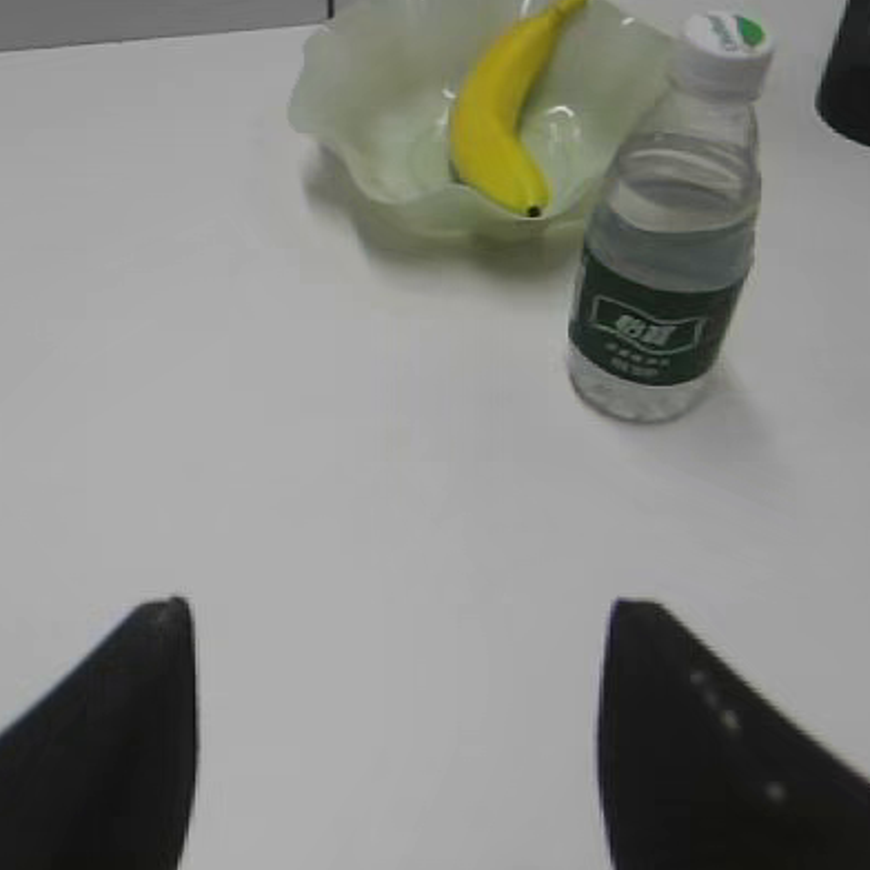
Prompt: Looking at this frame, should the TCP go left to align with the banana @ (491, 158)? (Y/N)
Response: N.

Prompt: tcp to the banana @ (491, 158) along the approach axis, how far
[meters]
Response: 0.43 meters.

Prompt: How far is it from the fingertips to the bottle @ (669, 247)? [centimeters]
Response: 31 centimeters.

